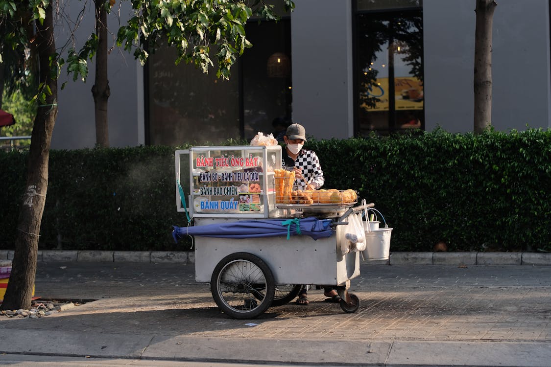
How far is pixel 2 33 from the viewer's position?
46.8ft

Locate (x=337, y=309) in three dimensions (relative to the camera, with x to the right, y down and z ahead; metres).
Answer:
(0.67, 1.35, 7.59)

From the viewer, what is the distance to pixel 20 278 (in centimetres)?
771

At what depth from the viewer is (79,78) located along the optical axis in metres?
14.9

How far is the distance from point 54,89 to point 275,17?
4.22m

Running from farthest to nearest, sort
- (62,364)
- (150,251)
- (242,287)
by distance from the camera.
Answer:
(150,251)
(242,287)
(62,364)

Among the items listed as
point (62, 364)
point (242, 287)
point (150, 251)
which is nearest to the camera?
point (62, 364)

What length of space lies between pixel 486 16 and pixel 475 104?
135 centimetres

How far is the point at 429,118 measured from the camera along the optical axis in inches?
523

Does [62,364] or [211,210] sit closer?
[62,364]

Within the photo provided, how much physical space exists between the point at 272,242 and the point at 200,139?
8.47 meters

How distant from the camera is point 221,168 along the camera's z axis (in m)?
7.09

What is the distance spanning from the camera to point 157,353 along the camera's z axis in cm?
613

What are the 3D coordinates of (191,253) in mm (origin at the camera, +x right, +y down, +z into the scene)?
(-1374, 1146, 11484)

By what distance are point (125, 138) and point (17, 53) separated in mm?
3856

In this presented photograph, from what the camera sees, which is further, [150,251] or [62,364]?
[150,251]

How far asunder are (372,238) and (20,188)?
7748mm

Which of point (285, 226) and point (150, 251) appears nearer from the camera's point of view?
point (285, 226)

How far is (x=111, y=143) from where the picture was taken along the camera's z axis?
1496 cm

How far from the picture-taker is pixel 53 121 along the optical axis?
26.0 feet

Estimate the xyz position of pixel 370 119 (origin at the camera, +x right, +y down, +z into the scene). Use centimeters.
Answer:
(189, -128, 1402)

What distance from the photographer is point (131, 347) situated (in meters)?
6.28

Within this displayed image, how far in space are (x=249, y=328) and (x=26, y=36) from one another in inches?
153
